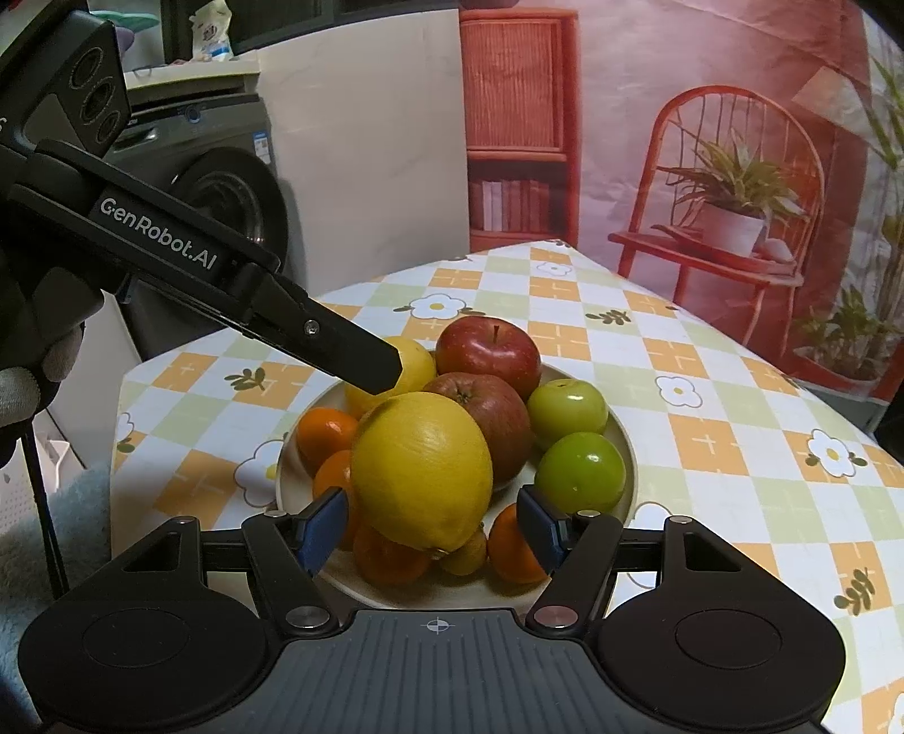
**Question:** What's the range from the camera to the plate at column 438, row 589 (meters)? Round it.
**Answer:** about 0.18 meters

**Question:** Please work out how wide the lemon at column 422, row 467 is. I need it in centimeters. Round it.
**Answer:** about 5 centimeters

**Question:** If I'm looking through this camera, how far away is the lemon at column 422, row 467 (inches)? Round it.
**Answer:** about 5 inches

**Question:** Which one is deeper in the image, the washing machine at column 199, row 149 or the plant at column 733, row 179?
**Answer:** the washing machine

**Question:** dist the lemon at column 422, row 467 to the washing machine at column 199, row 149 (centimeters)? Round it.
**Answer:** about 105 centimeters

